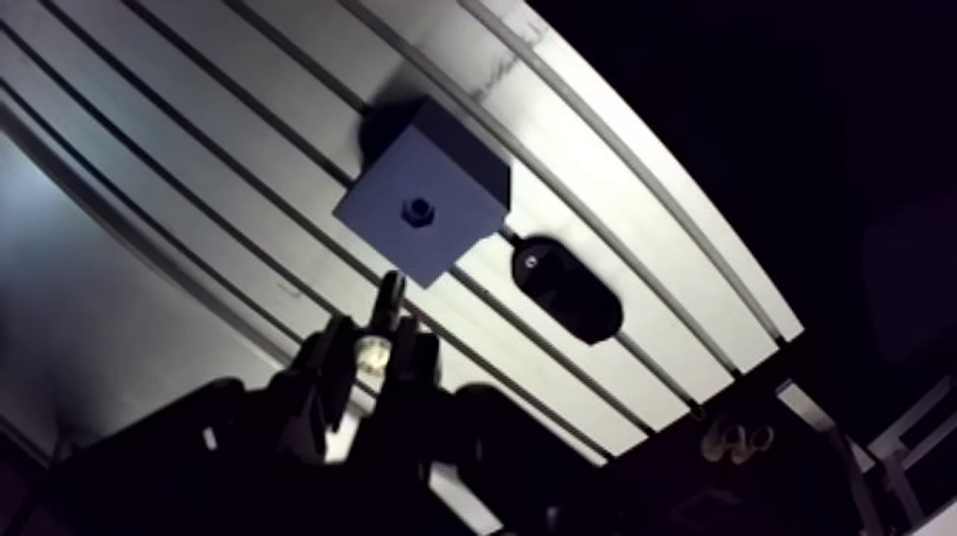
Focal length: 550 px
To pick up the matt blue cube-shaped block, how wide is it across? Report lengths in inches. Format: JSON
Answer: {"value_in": 3.0}
